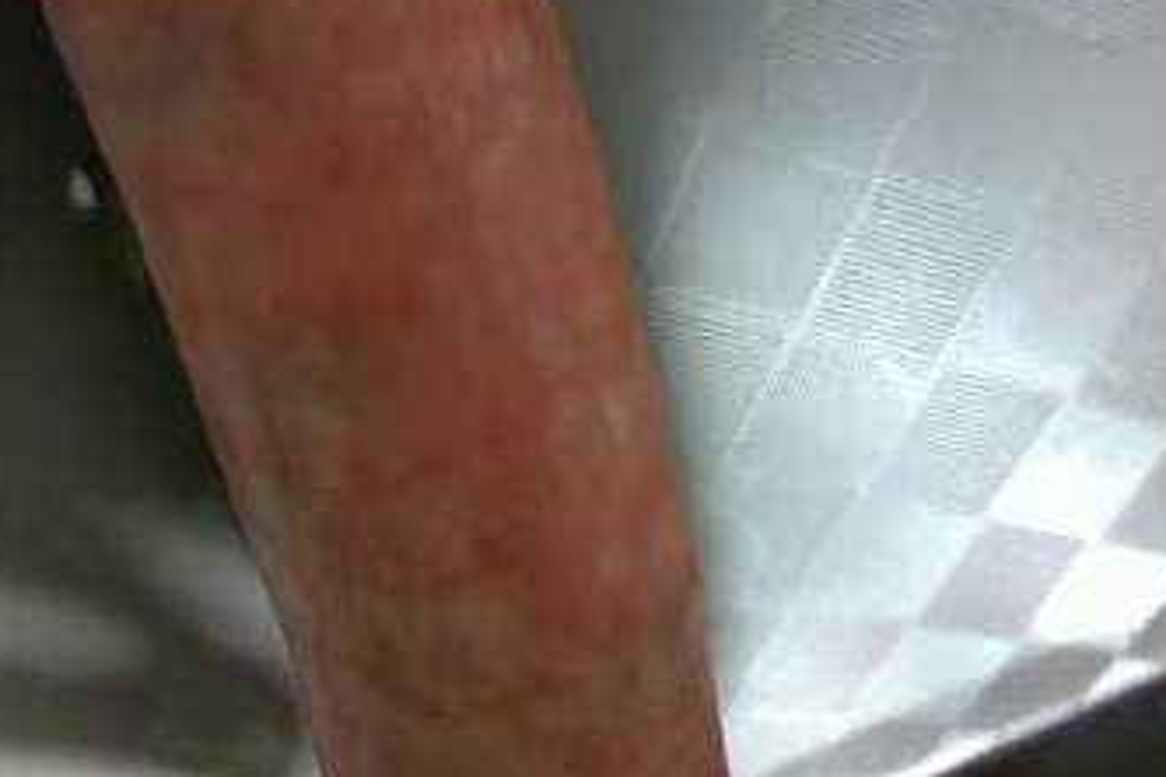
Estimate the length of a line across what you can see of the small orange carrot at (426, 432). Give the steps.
Actual size ≈ 2.8 cm
Edge pixels: (235, 502), (650, 352)
Size in pixels = √((650 - 235)² + (502 - 352)²) = 441 px
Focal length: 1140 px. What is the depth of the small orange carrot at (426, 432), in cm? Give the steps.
Distance = focal length · actual size / size in pixels = 1140 · 2.8 / 441 = 7.2 cm
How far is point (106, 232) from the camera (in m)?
0.069
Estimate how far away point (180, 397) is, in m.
0.076
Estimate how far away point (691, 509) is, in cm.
8.9
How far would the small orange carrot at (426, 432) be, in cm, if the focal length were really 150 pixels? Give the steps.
Distance = focal length · actual size / size in pixels = 150 · 2.8 / 441 = 1.0 cm
